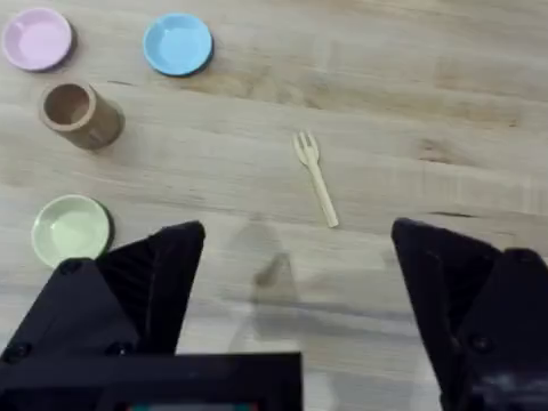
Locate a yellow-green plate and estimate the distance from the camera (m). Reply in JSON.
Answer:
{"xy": [70, 228], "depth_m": 0.456}

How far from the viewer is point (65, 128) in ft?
1.378

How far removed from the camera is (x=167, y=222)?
45.9 cm

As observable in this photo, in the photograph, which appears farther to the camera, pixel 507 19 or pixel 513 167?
pixel 507 19

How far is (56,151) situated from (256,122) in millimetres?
224

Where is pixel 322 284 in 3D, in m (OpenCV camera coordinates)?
(0.052, 0.084, 0.443)

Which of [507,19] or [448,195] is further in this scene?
[507,19]

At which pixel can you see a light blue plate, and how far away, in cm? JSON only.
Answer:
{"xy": [177, 42], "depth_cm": 49.4}

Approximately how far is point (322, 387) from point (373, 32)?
40.7 centimetres

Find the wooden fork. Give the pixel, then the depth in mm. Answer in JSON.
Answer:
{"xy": [314, 177], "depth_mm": 460}

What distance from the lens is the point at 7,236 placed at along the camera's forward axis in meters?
0.459

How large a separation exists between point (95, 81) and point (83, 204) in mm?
147

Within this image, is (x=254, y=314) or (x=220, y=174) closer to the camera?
(x=254, y=314)

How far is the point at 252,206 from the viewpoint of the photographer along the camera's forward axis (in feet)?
1.509

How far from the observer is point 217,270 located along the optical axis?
0.448 metres

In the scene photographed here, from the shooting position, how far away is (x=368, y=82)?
0.485m

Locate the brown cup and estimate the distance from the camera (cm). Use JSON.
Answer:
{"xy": [79, 114], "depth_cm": 45.8}

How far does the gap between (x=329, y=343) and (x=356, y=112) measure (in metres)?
0.257

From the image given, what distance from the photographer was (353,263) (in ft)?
1.464

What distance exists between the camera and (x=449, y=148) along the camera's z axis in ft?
1.536

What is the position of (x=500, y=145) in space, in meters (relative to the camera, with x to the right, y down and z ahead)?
(0.261, -0.069, 0.468)

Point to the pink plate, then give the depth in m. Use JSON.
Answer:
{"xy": [37, 37], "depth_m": 0.498}
